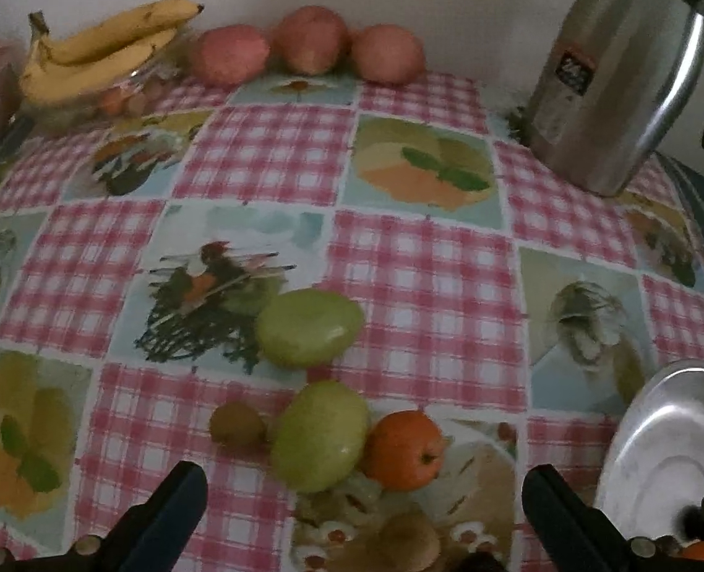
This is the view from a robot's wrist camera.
Depth reading at the small kiwi at (237, 424)?
=> About 15.8 centimetres.
Find the difference in distance from the camera, the point at (524, 415) versus the point at (479, 541).
=> About 3.6 centimetres.
I'd like the distance from the camera to the point at (455, 52).
=> About 36.6 centimetres.
What is the depth value of the brown fruit at (405, 541)?
=> About 13.6 centimetres.
Which is closer to the camera if you compare the point at (371, 107) and the point at (555, 282)?
=> The point at (555, 282).
Need to know if the point at (633, 387) is further from the camera than the point at (333, 390). Answer yes or no.
=> Yes.
